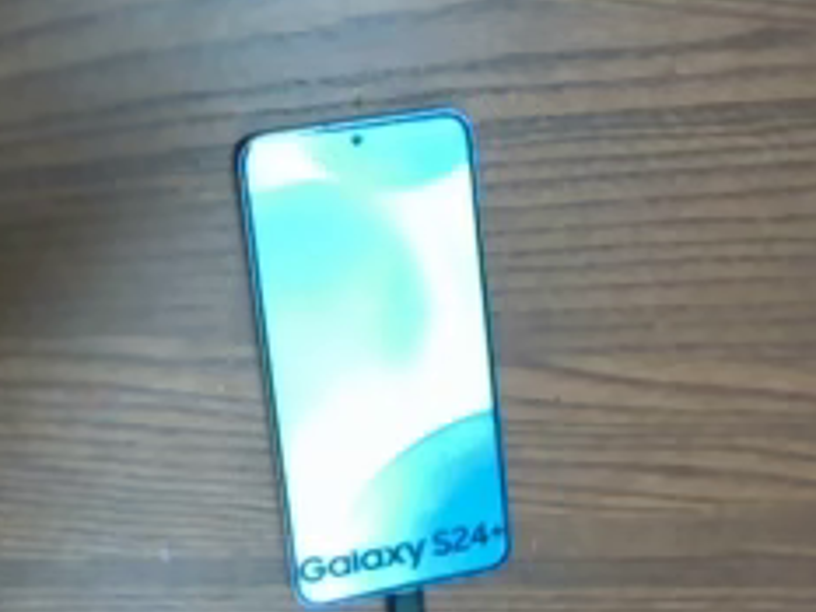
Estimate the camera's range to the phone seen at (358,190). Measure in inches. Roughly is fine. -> That's 14 inches.
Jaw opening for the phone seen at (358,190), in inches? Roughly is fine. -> Best guess: 3 inches.
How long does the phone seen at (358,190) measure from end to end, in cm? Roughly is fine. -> It's about 16 centimeters long.
